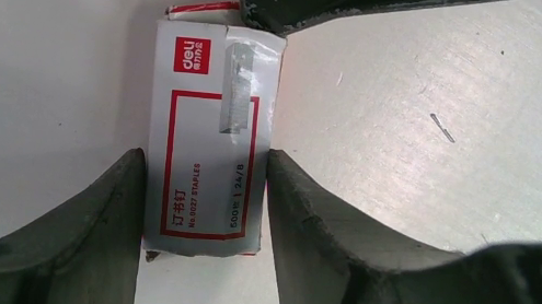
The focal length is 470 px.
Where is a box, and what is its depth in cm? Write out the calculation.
Pixel: (217, 60)
Edges: (193, 254), (223, 24)
Apparent size = √((223 - 193)² + (254 - 24)²) = 232 px
Physical size ≈ 6.8 cm
Depth = focal length × physical size / apparent size = 470 × 6.8 / 232 = 13.8 cm
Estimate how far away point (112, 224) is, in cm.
9.3
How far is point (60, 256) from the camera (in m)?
0.07
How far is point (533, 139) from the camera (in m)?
0.16
